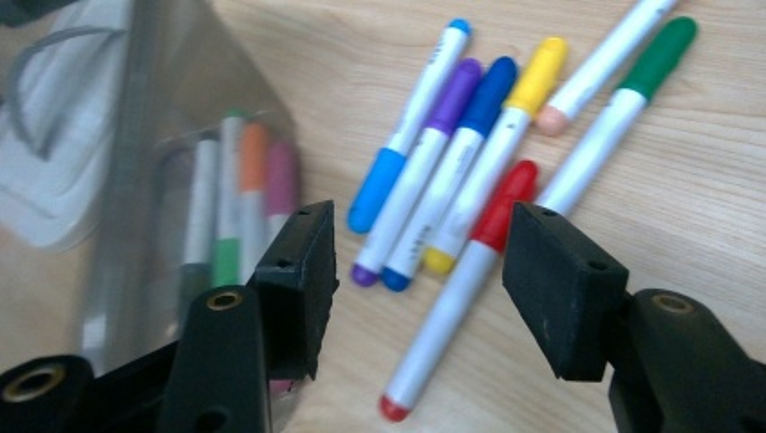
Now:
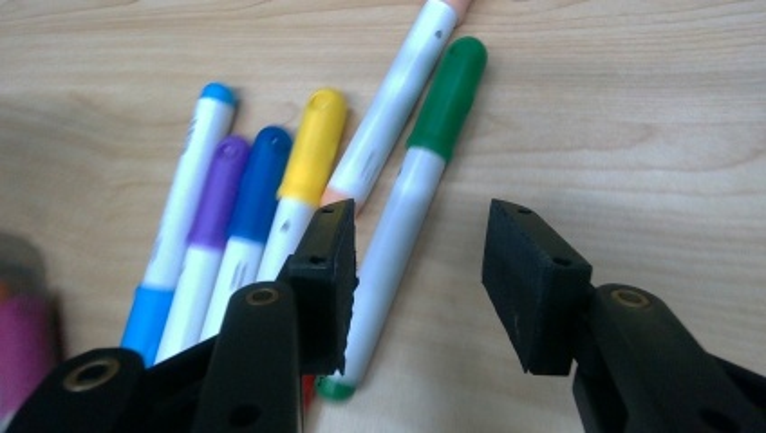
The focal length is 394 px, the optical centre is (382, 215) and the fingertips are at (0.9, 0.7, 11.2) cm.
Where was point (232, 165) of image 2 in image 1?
[470, 77]
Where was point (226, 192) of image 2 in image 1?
[462, 96]
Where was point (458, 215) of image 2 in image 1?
[644, 148]
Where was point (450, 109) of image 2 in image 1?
[660, 65]
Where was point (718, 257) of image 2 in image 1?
out of view
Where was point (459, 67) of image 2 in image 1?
[675, 37]
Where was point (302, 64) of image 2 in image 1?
[528, 18]
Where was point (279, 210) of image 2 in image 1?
[502, 115]
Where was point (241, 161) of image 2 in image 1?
[477, 76]
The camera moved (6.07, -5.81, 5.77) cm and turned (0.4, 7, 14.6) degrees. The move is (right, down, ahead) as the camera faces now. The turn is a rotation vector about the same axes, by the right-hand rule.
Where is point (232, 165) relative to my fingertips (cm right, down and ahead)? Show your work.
In image 1: (470, 77)
Lens distortion: small
Without the rotation = (470, 77) rotated by (-0.4, -7, -14.6) degrees = (385, 71)
Disparity in x = 385 - 232 = 153 px
Pixels from centre = 385 - 382 = 3 px
Depth = (focal length × move right - pixels from centre × move ahead) / disparity = (394 × 6.07 - 3 × 5.77) / 153 = (2391.58 - 17.31) / 153 = 2374.27 / 153 = 15.5 cm
Right of the camera = (x - centre x) × depth / focal length = (232 - 382) × 15.5 / 394 = -5.9 cm
Down from the camera = (y - centre y) × depth / focal length = (165 - 215) × 15.5 / 394 = -2.0 cm
From the fingertips = (right, down, depth) - fingertips = (-5.9, -2.0, 15.5) - (0.9, 0.7, 11.2) = (-6.8, -2.7, 4.3) cm
Is that point where the fingertips would close? no
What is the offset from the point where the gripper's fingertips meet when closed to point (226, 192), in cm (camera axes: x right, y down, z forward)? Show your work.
In image 1: (462, 96)
Lens distortion: small
Without the rotation = (462, 96) rotated by (-0.4, -7, -14.6) degrees = (382, 90)
Disparity in x = 382 - 226 = 156 px
Pixels from centre = 382 - 382 = 0 px
Depth = (focal length × move right - pixels from centre × move ahead) / disparity = (394 × 6.07 - 0 × 5.77) / 156 = (2391.58 - 0) / 156 = 2391.58 / 156 = 15.3 cm
Right of the camera = (x - centre x) × depth / focal length = (226 - 382) × 15.3 / 394 = -6.1 cm
Down from the camera = (y - centre y) × depth / focal length = (192 - 215) × 15.3 / 394 = -0.9 cm
From the fingertips = (right, down, depth) - fingertips = (-6.1, -0.9, 15.3) - (0.9, 0.7, 11.2) = (-7.0, -1.6, 4.1) cm
Is that point where the fingertips would close? no
